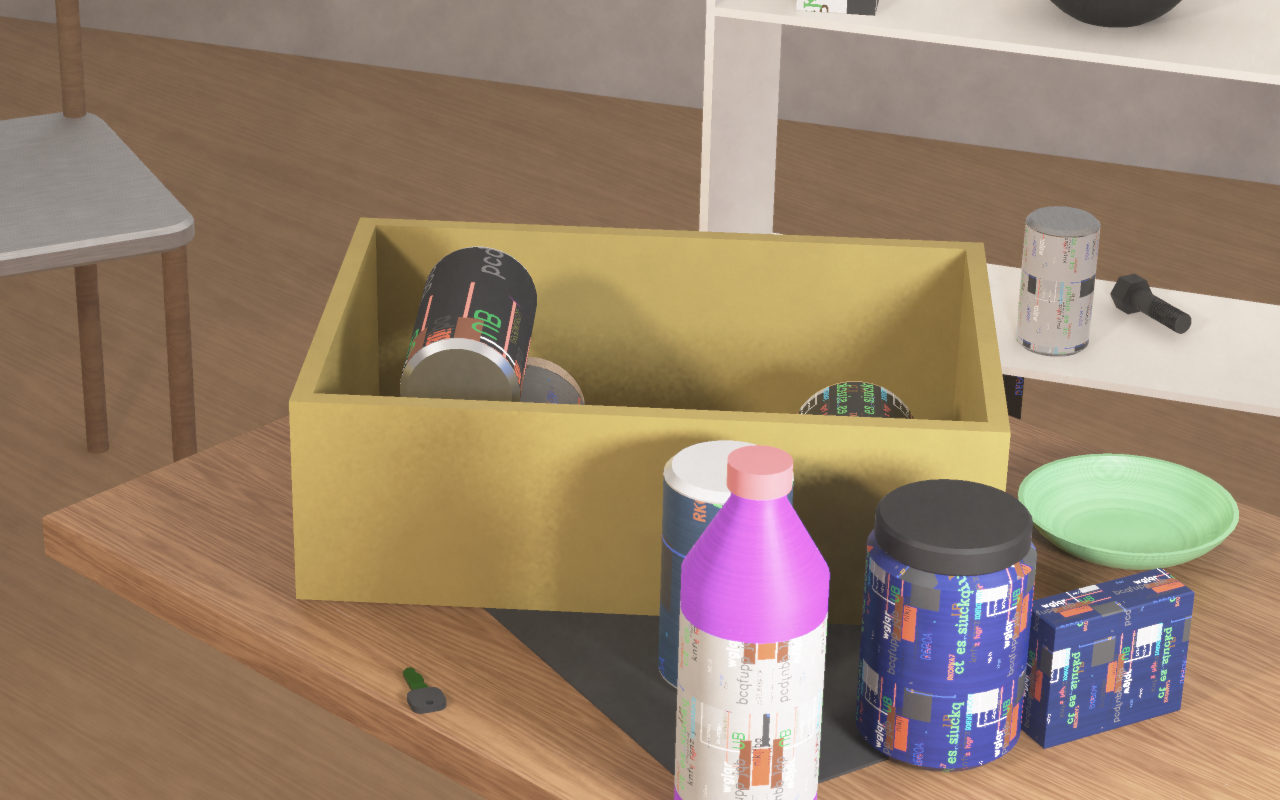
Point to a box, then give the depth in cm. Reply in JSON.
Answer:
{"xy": [1106, 657], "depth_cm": 141.7}

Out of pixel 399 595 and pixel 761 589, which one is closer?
pixel 761 589

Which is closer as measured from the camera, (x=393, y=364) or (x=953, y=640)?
(x=953, y=640)

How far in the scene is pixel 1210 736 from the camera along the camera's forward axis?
143.7 centimetres

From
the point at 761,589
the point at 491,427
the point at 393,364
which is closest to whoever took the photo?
the point at 761,589

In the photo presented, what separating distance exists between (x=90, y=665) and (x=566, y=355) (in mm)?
1577

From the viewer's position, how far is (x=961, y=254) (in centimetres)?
169.9

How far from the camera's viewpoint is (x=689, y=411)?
4.880 feet

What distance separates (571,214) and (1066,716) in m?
3.06

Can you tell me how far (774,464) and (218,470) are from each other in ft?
1.67

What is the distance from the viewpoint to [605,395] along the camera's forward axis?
5.751ft

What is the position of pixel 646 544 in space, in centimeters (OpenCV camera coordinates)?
(0.3, 7.8, 151.4)

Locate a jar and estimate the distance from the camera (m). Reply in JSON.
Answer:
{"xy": [945, 624], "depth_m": 1.356}

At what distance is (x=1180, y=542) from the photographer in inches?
63.61

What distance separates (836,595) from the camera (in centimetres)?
152.1

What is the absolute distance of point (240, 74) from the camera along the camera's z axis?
4.99 meters

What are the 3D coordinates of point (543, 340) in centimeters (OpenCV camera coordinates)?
(-6.0, -3.7, 173.9)

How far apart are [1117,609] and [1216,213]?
10.425 ft

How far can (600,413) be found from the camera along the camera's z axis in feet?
4.87
